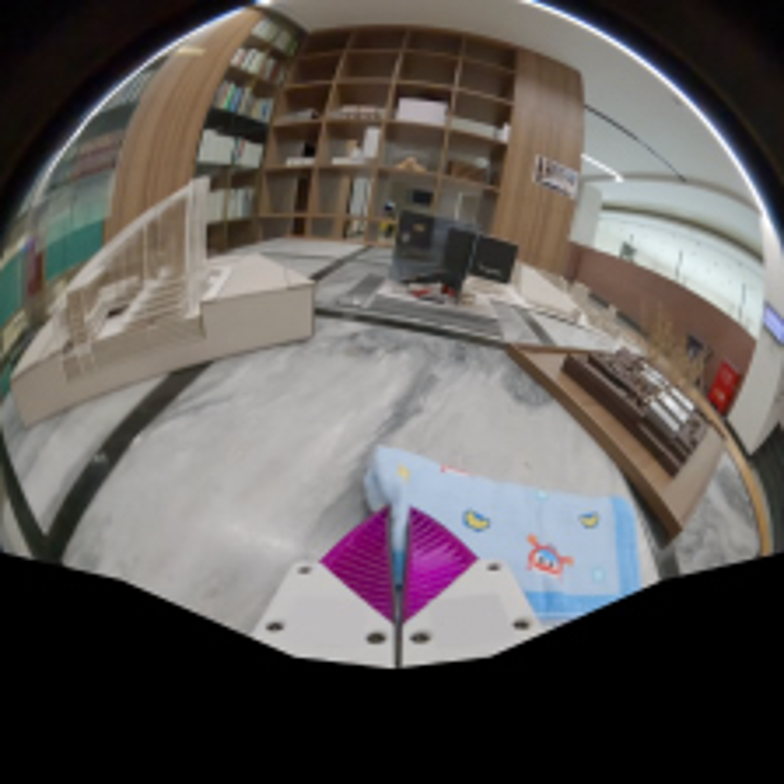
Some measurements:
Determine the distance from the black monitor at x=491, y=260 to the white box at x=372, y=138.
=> 92.4 inches
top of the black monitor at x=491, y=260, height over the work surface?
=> 7.1 inches
